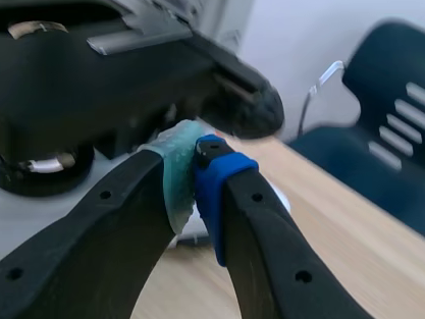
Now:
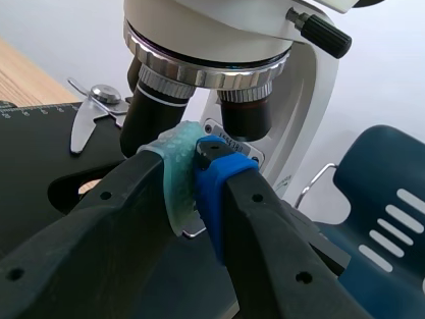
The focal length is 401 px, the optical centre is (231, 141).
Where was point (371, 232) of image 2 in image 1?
[380, 129]
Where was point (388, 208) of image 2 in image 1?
[397, 102]
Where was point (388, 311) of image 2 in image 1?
[394, 202]
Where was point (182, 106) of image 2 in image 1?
out of view
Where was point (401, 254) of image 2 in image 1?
[409, 150]
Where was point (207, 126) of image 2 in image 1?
out of view
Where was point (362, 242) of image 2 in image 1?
[371, 138]
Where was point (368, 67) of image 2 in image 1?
out of view
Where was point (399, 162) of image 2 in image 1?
[407, 56]
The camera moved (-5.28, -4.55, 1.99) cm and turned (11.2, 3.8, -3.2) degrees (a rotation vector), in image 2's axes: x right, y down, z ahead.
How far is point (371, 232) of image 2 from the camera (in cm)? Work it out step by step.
Same point in image 1: (380, 129)
Lens distortion: small
Corrected for the turn = (380, 129) rotated by (-11.2, -3.8, 3.2) degrees = (351, 215)
Disparity in x = 351 - 371 = -20 px
Pixels from centre = 351 - 231 = 120 px
Depth = (focal length * move right - pixels from centre * move ahead) / disparity = (401 * (-5.28) - 120 * 1.99) / (-20) = (-2117.28 - 238.8) / (-20) = -2356.08 / (-20) = 117.8 cm
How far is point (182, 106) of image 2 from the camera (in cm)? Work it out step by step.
Same point in image 1: out of view, so can't triangulate
Depth ~ 16.0 cm
